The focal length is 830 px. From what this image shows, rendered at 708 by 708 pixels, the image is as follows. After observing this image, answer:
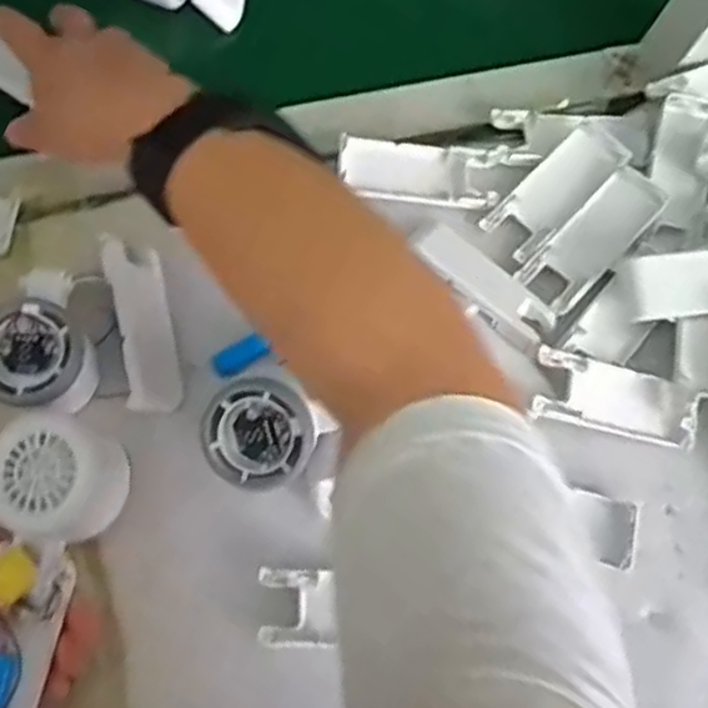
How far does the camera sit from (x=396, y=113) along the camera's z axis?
0.575 m

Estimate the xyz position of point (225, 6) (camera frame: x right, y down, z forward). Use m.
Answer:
(-0.089, -0.242, 0.562)

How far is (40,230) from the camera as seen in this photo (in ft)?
1.618

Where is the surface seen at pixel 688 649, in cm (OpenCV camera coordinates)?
(18.1, 16.1, 48.1)

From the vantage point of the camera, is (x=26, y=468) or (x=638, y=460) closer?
(x=26, y=468)

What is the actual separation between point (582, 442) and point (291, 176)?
0.255 metres

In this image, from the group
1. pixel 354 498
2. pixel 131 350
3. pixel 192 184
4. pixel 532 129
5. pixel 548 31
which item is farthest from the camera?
pixel 548 31

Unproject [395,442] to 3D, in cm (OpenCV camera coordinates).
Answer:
(1.4, 3.0, 28.6)

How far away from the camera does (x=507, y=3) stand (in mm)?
900

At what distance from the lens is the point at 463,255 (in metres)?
0.524

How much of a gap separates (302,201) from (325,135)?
177 millimetres

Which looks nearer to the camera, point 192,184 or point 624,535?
point 192,184

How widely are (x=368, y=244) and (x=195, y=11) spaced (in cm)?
28.9

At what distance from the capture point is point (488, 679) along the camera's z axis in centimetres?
23.0

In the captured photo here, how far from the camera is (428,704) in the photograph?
0.759 feet

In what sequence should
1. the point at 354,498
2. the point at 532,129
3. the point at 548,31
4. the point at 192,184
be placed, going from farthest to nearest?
1. the point at 548,31
2. the point at 532,129
3. the point at 192,184
4. the point at 354,498

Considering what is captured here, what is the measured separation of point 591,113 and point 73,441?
1.353 feet

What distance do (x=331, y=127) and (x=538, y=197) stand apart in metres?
0.141

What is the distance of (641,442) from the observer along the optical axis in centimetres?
50.9

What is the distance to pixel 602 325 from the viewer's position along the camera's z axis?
526 millimetres

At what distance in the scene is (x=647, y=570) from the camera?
0.492m

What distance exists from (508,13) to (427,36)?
0.292 ft

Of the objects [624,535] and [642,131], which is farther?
[642,131]
